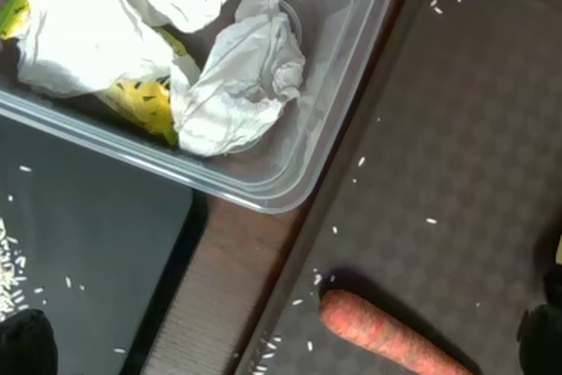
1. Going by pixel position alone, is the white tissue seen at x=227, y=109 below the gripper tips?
no
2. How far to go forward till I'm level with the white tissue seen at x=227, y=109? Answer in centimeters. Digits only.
17.4
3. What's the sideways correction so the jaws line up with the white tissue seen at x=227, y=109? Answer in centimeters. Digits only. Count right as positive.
-2.9
